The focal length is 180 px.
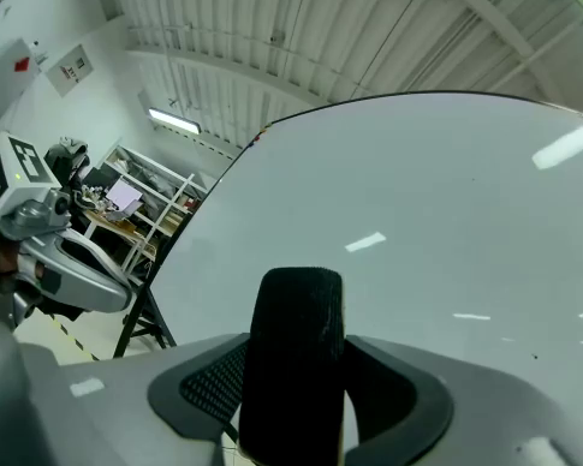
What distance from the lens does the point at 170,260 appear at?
22.21 inches

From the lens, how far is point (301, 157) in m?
0.486

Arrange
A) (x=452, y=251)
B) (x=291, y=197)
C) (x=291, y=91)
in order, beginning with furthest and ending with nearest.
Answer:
(x=291, y=91), (x=291, y=197), (x=452, y=251)

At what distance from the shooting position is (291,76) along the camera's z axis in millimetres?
1648

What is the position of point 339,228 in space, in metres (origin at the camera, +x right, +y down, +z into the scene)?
(0.078, -0.007, 0.288)

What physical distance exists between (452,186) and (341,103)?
0.555 m

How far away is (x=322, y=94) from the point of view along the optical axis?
1690mm

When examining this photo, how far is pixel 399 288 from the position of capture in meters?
0.192

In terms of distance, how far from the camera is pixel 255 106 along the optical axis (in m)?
2.173

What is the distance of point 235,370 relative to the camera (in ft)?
0.260

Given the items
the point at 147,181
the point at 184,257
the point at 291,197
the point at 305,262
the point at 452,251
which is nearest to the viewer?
the point at 452,251

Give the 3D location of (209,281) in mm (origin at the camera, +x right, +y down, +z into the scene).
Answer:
(-184, 107, 380)

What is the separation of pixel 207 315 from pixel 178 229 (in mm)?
442

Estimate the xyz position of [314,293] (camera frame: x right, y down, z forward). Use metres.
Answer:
(0.013, 0.034, 0.097)

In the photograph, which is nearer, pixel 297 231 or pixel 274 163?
pixel 297 231

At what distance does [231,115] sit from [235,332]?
3.068 meters

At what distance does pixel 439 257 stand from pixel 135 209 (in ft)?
8.855

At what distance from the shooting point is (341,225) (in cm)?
29.0

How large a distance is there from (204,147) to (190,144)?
344mm

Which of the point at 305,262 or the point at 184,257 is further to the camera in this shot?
the point at 184,257

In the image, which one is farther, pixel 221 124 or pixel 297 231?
pixel 221 124

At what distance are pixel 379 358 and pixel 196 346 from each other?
0.089m

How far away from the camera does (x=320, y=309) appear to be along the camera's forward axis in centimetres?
9.2
